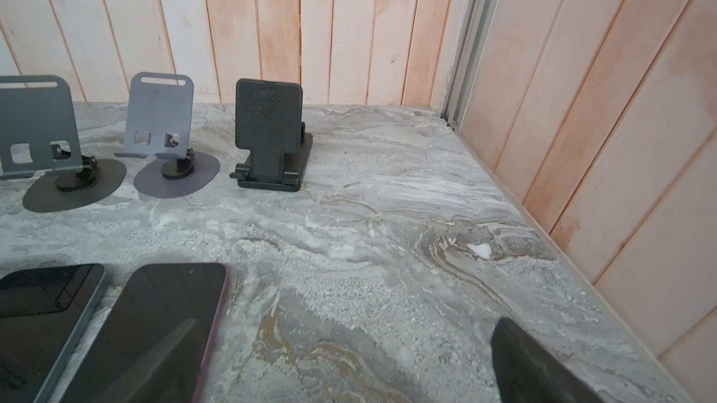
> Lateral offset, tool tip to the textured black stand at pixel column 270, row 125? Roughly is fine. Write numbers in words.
left nine centimetres
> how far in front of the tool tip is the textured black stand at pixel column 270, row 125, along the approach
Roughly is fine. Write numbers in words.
twenty-four centimetres
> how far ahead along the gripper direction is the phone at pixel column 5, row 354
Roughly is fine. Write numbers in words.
five centimetres
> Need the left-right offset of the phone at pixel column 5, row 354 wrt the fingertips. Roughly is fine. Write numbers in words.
left twenty-one centimetres
